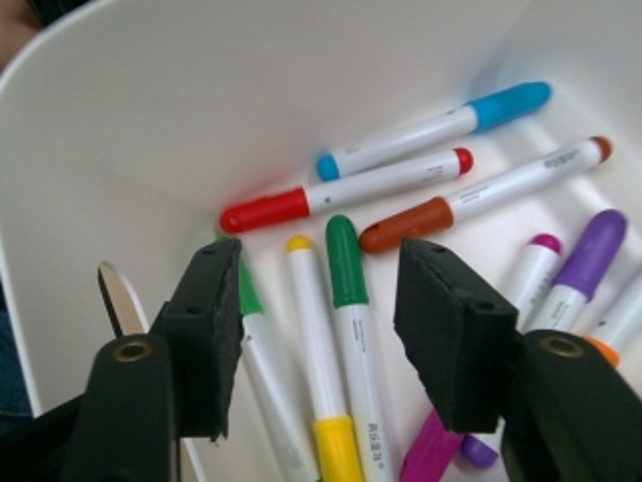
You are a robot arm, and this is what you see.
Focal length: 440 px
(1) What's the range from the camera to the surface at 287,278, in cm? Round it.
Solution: 22 cm
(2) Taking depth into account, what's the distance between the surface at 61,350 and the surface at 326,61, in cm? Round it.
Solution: 14 cm
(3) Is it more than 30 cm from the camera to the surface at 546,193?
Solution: Nope
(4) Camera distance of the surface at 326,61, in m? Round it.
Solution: 0.18 m
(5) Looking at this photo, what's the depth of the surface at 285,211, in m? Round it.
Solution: 0.23 m
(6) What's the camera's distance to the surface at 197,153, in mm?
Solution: 183 mm
